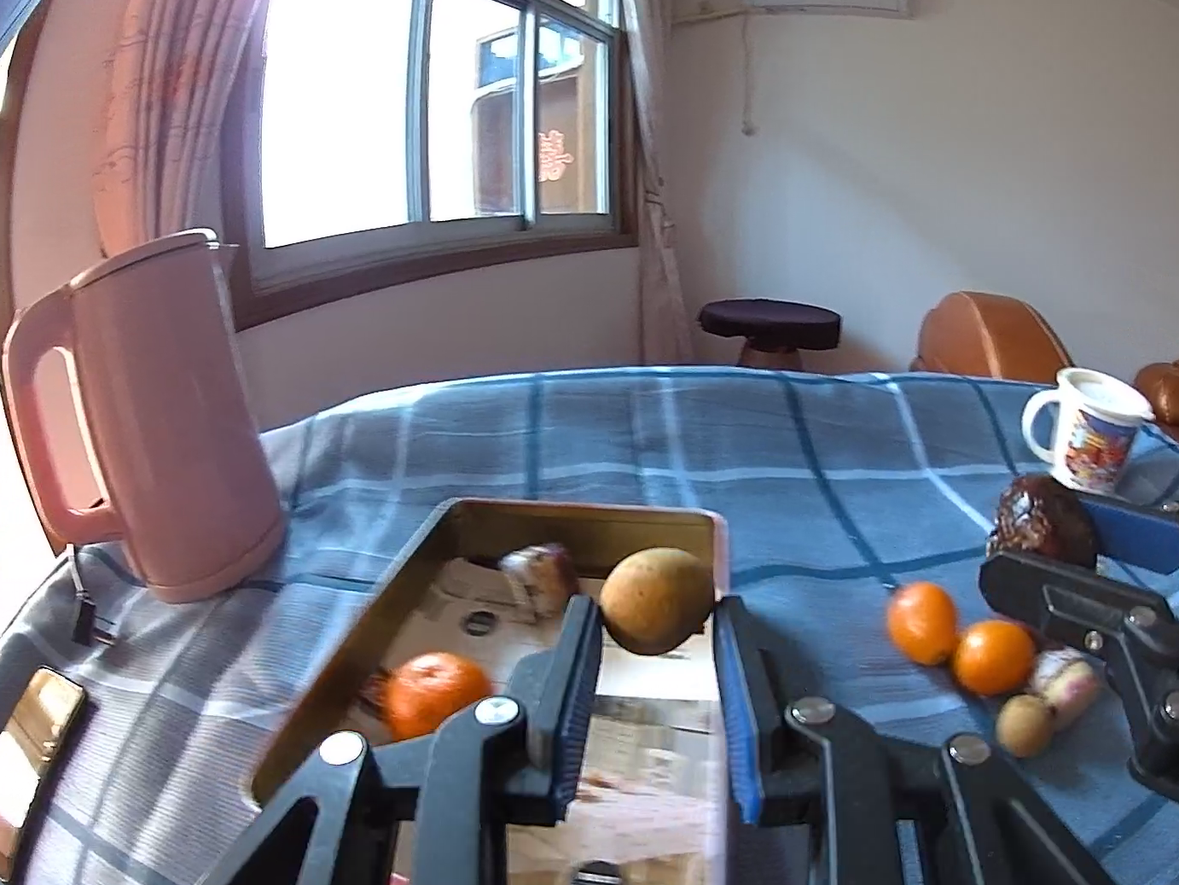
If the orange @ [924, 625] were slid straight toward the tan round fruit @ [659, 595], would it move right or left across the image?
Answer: left
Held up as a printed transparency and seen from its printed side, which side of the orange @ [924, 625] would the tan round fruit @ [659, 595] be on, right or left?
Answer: left
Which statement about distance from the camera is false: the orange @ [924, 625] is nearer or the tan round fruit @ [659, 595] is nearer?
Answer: the orange is nearer
